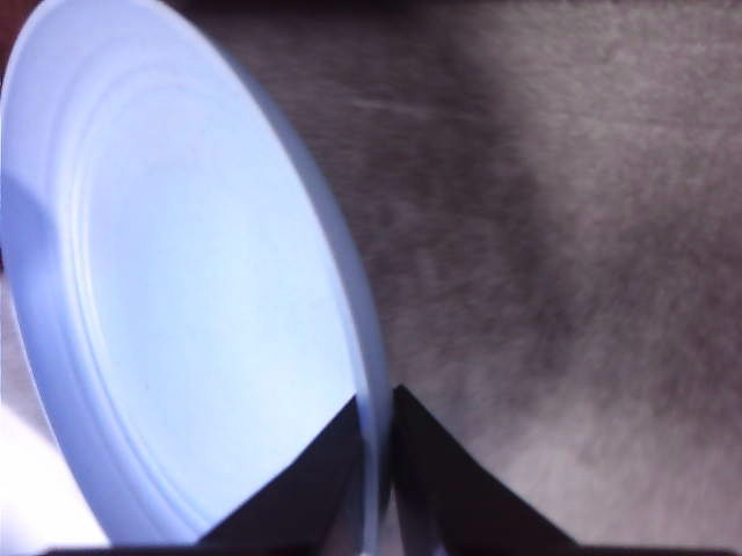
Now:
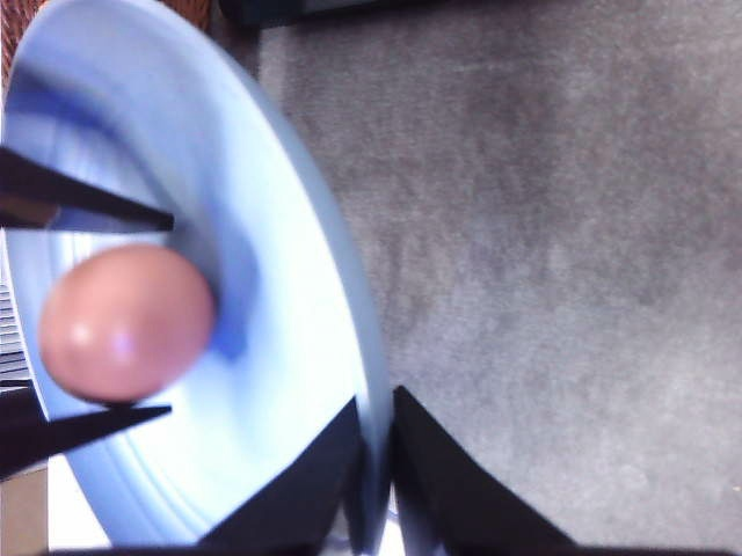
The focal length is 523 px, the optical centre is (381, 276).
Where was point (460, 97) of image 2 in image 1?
[360, 145]
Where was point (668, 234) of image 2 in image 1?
[622, 385]
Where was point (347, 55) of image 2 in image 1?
hidden
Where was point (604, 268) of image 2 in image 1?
[536, 410]
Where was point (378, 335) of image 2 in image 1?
moved
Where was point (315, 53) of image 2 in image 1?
hidden
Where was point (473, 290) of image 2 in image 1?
hidden
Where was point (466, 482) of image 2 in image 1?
on the gripper
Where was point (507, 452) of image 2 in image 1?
out of view
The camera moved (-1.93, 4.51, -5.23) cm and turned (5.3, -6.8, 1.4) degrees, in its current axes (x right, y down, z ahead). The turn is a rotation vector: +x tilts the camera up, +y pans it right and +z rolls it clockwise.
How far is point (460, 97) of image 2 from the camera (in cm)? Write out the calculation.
In image 1: (360, 145)
Lens distortion: small
Corrected for the turn = (360, 145) rotated by (-5.3, 6.8, -1.4) degrees = (419, 195)
Parallax in y = 195 - 97 = 98 px
Pixels from centre = 195 - 276 = -81 px
Depth = (focal length * move down - pixels from centre * move ahead) / parallax = (523 * 4.51 - (-81) * (-5.23)) / 98 = (2358.73 - 423.63) / 98 = 1935.1 / 98 = 19.7 cm
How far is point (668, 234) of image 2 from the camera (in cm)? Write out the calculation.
In image 1: (622, 385)
Lens distortion: small
Corrected for the turn = (622, 385) rotated by (-5.3, 6.8, -1.4) degrees = (713, 439)
Parallax in y = 439 - 234 = 205 px
Pixels from centre = 439 - 276 = 163 px
Depth = (focal length * move down - pixels from centre * move ahead) / parallax = (523 * 4.51 - 163 * (-5.23)) / 205 = (2358.73 - (-852.49)) / 205 = 3211.22 / 205 = 15.7 cm
